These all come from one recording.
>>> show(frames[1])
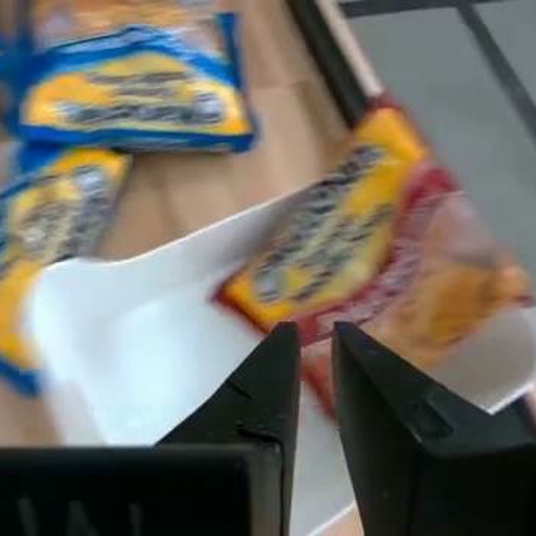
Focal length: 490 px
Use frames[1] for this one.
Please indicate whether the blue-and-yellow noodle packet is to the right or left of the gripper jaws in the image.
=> Left
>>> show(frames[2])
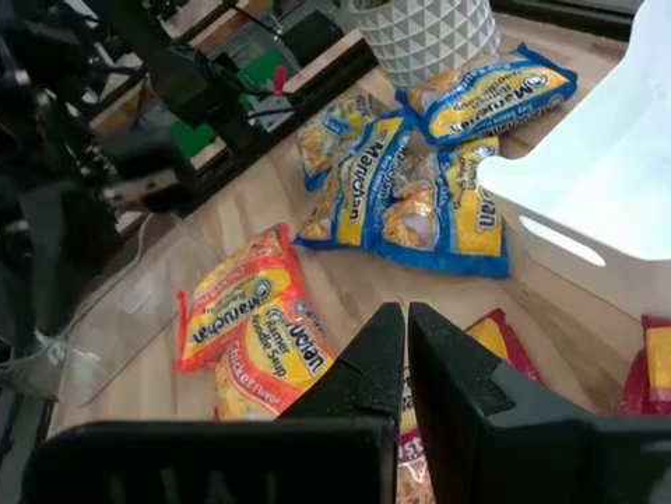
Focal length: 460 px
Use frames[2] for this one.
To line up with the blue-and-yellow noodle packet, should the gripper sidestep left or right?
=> Right
